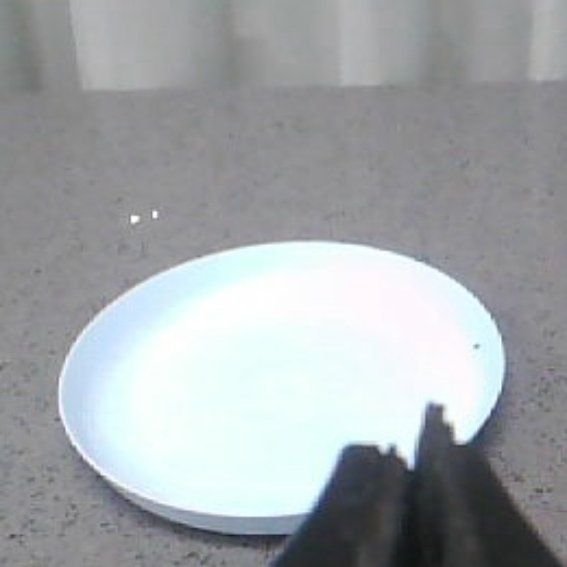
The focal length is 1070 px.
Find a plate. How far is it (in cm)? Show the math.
Pixel: (219, 389)
Opposite edges: (96, 469), (455, 281)
Apparent size = √((455 − 96)² + (469 − 281)²) = 405 px
Actual size ≈ 18.3 cm
Distance from the camera = focal length × actual size / apparent size = 1070 × 18.3 / 405 = 48.3 cm
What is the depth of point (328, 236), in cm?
58.2
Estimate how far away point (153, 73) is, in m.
0.744
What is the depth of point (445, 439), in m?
0.120
